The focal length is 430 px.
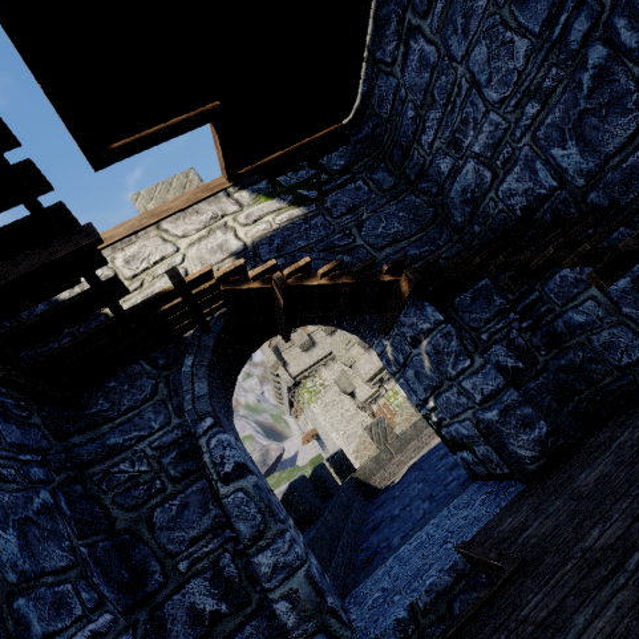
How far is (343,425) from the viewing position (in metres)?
39.9

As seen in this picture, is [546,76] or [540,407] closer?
[546,76]

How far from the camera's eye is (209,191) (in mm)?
6452

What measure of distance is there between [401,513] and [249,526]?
559cm

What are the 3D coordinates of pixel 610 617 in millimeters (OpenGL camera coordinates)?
(1731, -1765, -2379)

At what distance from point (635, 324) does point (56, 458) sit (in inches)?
260

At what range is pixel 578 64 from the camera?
3.73 meters

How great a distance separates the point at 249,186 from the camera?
659cm

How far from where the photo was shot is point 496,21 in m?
4.19

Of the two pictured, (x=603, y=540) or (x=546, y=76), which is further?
(x=546, y=76)

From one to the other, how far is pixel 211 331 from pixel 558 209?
14.6 feet

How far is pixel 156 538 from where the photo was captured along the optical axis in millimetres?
4790

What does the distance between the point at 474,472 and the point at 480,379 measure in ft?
7.46

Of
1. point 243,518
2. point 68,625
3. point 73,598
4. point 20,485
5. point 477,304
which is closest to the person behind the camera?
point 68,625

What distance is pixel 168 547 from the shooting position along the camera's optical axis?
4759 millimetres

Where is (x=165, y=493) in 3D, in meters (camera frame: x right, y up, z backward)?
(-1.73, -1.98, -4.96)

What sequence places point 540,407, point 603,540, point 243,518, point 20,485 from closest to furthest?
point 603,540, point 20,485, point 243,518, point 540,407

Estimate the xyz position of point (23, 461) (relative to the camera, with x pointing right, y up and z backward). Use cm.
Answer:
(-280, -136, -426)

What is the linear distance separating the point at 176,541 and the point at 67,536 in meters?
1.10

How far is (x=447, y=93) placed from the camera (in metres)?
5.22

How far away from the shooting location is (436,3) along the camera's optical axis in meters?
4.68

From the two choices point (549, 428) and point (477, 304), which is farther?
point (477, 304)

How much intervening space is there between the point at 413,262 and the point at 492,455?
299 cm
